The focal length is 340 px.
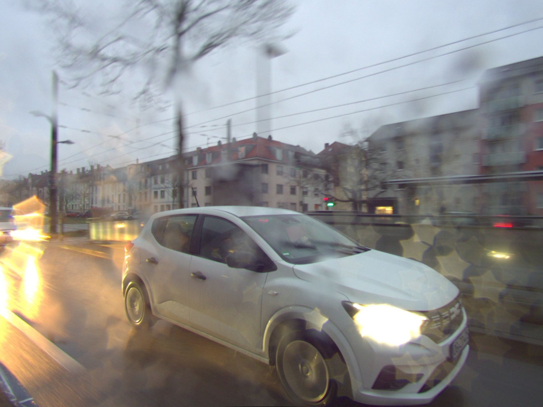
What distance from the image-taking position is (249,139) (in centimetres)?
6132

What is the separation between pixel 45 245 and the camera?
14142 millimetres

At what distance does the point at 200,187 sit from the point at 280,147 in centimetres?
1669

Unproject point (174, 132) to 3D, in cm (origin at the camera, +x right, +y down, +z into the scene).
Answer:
(-283, -202, 981)

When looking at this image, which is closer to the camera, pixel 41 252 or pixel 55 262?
pixel 55 262

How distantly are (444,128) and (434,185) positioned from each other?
98.2 ft

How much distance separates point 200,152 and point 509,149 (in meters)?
52.8

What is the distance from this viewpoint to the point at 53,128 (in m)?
17.2

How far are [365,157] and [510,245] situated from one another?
37.2m

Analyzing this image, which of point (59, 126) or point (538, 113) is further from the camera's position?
point (538, 113)

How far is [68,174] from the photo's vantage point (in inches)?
618

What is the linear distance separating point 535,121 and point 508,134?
7.23 feet

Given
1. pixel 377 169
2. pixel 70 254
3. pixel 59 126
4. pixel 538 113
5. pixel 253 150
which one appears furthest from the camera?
pixel 253 150

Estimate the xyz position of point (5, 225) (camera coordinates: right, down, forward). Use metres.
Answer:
(-10.35, 0.83, 13.02)

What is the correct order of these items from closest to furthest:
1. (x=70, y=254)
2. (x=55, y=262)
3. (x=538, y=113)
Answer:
1. (x=55, y=262)
2. (x=70, y=254)
3. (x=538, y=113)

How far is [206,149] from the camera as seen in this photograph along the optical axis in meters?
68.8

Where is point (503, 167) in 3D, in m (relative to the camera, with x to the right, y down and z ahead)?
(23.09, -3.53, 34.06)

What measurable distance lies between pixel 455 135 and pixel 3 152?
5225cm

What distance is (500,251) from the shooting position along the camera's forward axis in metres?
4.16

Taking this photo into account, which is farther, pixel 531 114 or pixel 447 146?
pixel 447 146

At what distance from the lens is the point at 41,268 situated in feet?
27.7

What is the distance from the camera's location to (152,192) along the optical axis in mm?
74489

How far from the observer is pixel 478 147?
35.0 meters
